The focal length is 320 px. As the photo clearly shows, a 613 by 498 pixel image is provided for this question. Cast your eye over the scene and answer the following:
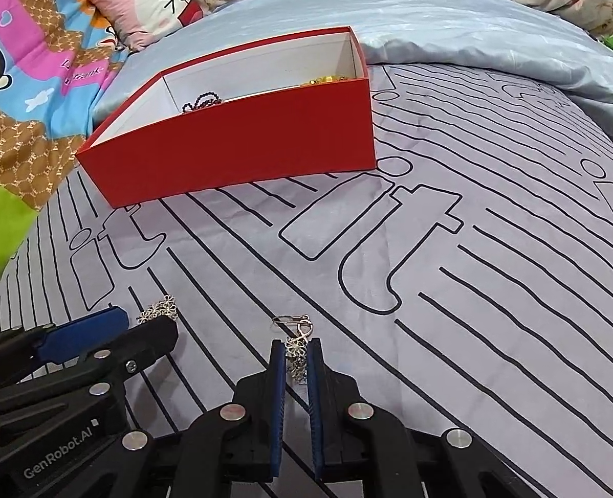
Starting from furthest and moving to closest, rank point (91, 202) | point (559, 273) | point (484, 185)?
point (91, 202) → point (484, 185) → point (559, 273)

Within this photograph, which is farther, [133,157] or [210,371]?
[133,157]

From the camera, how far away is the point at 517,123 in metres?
0.219

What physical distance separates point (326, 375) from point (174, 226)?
16.4 centimetres

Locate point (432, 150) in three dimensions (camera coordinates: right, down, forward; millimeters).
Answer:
(90, -72, 208)

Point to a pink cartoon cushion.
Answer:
(157,6)

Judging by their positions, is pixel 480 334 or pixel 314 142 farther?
pixel 314 142

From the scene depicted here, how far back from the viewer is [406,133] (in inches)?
8.97

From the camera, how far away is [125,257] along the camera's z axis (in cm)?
20.0

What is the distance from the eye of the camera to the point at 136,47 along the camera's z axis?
68.6cm

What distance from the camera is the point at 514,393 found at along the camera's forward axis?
0.340ft

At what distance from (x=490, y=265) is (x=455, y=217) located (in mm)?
37

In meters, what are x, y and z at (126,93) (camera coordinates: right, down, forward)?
(-0.271, -0.245, 0.386)

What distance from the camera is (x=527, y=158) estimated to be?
0.189 meters

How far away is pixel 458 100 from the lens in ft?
0.825

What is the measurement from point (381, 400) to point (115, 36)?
3.216 ft

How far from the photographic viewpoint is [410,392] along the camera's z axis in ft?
0.384
